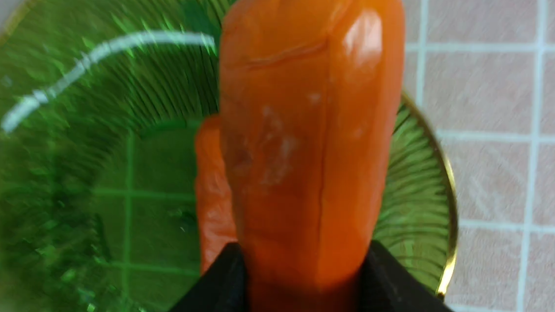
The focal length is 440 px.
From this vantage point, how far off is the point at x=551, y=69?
0.214 m
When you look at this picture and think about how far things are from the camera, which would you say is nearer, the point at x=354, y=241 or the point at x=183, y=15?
The point at x=354, y=241
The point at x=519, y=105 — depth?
0.218 m
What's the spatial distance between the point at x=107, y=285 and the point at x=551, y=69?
0.259 m
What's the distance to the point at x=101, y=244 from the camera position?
0.255 m
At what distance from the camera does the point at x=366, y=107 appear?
0.084 m
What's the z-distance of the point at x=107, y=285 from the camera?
0.255 m
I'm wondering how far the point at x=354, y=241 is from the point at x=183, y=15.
0.168 m
